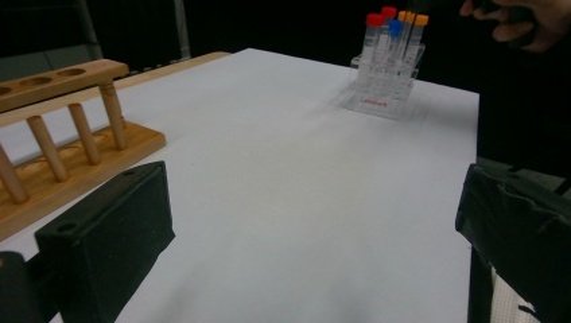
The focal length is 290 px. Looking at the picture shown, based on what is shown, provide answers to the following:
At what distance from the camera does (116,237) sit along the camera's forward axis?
0.06 metres

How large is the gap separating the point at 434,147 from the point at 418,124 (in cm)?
6.0

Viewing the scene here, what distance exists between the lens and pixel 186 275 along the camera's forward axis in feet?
0.64

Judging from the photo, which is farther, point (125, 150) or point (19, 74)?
point (19, 74)

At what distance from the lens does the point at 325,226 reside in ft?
0.78

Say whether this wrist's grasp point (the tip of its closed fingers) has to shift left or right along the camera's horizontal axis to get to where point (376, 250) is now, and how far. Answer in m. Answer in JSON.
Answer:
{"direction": "right", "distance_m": 0.059}

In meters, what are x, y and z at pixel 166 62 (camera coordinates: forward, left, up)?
(2.513, 1.028, 0.859)

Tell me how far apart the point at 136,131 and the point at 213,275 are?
0.21 meters

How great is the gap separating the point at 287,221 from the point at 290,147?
118mm

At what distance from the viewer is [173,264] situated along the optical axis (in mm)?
202

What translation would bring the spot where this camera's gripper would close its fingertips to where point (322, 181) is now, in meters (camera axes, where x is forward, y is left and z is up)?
(0.175, -0.027, -0.011)

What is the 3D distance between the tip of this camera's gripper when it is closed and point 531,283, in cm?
6.9

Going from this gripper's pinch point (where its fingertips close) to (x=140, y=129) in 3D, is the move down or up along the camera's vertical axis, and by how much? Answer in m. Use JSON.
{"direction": "up", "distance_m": 0.044}

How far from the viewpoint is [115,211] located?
0.06 meters

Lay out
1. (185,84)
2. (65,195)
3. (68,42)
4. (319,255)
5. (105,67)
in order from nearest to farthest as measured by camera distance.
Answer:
1. (319,255)
2. (65,195)
3. (105,67)
4. (185,84)
5. (68,42)

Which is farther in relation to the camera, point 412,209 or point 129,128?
point 129,128

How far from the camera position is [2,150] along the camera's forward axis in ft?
0.67

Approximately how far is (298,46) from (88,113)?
0.98 meters

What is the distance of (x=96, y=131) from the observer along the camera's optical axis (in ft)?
1.04

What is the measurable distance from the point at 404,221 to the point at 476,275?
62 millimetres

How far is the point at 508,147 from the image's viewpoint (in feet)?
3.66

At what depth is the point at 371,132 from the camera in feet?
1.24

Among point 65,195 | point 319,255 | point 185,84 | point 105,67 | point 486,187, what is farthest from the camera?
point 185,84

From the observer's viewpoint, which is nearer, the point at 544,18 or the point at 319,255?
the point at 319,255

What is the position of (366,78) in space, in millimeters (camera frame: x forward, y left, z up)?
(406, -113, 116)

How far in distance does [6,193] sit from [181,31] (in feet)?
8.92

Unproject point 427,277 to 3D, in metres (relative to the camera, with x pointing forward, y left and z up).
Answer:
(0.202, -0.099, -0.081)
